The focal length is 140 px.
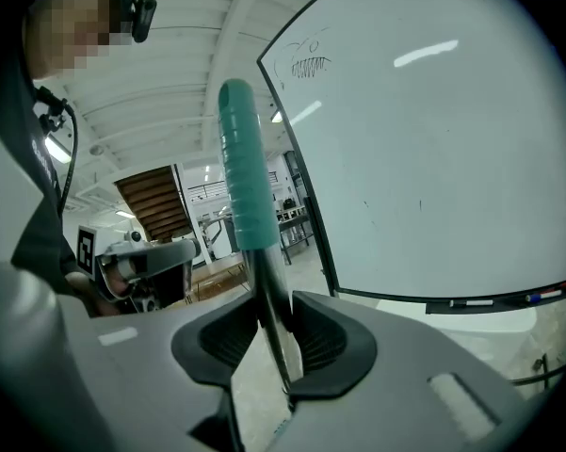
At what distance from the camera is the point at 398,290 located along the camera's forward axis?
0.294m

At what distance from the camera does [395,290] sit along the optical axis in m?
0.302

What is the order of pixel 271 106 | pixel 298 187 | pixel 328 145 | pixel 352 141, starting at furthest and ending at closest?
pixel 298 187 > pixel 271 106 > pixel 328 145 > pixel 352 141

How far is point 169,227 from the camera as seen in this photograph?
3465 millimetres

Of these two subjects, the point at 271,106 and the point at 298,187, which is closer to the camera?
the point at 271,106

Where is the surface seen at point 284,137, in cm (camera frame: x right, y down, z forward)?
(6.7, -222.7, 320.0)

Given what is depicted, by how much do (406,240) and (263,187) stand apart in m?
0.341

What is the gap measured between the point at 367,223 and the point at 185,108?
2442mm

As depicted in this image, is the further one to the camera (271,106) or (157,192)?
(157,192)

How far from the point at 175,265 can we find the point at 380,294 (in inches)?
18.24

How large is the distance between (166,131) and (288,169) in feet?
14.850

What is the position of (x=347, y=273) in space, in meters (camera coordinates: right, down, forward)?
(0.196, 0.143, 0.400)

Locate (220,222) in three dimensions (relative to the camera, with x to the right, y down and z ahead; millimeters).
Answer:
(-1319, -65, 2855)

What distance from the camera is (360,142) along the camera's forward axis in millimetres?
266

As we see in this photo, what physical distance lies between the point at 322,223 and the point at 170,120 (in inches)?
89.88

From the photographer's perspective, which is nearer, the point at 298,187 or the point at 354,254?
the point at 354,254

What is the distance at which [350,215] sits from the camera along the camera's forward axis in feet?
1.126

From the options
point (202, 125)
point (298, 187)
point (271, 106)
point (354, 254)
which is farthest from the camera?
point (298, 187)

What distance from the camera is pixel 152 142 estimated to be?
5.199 feet

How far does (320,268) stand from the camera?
2344mm

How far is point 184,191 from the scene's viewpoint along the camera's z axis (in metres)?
2.362

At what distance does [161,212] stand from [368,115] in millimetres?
4392

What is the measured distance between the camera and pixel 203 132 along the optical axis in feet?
6.193
